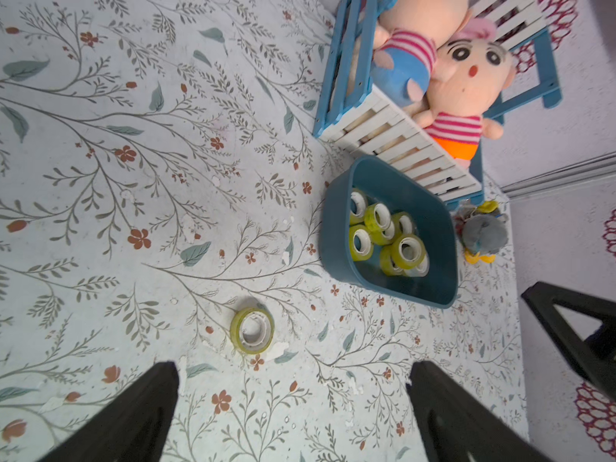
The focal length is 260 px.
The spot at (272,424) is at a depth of eleven inches.
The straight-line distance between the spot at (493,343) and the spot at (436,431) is twenty-six inches.
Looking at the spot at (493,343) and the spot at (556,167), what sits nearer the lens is the spot at (493,343).
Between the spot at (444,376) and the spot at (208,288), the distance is nine inches.
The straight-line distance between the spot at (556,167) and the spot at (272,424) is thirty-eight inches.
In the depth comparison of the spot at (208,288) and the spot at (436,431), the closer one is the spot at (436,431).
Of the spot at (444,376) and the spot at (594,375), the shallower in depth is the spot at (444,376).
